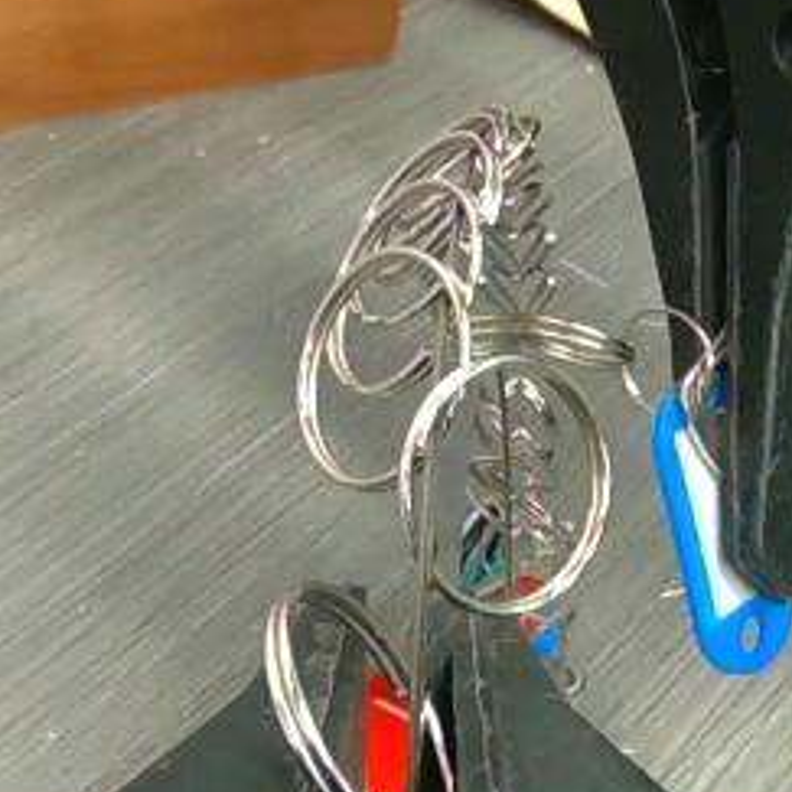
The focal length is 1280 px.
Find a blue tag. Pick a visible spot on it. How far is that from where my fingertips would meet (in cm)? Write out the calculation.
Where the fingertips would meet: pixel (395, 622), depth ≈ 14.9 cm
Blue tag: pixel (744, 630), depth ≈ 20.0 cm
Ahead = object depth - fingertip depth = 20.0 - 14.9 = 5.1 cm
Right of the fingertips ≈ 5.4 cm
Down from the fingertips ≈ 0.7 cm
Total distance = sqrt(ahead^2 + right^2 + down^2) = sqrt(5.1^2 + 5.4^2 + 0.7^2) = 7.5 cm
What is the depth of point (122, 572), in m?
0.311
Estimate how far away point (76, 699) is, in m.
0.290
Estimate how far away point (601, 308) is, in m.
0.389
